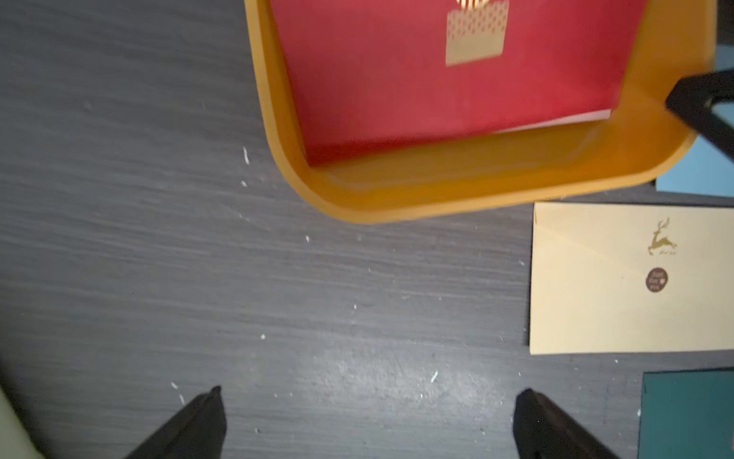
The surface at (319,295) is at a depth of 22.5 cm.
From the viewpoint of this photo, the surface at (616,111) is 20.9 cm away.
The image puts the surface at (404,104) at a depth of 19.6 cm.
The segment joining the surface at (319,295) and the surface at (616,111) has a length of 22.8 cm.
The z-distance from the camera to the surface at (338,445) is 23.2 cm.
The image puts the surface at (49,191) at a depth of 20.1 cm.
Along the camera's viewing axis, the surface at (509,135) is 22.0 cm out.
A string stretched from the surface at (49,191) to the surface at (509,135) would measure 30.6 cm.
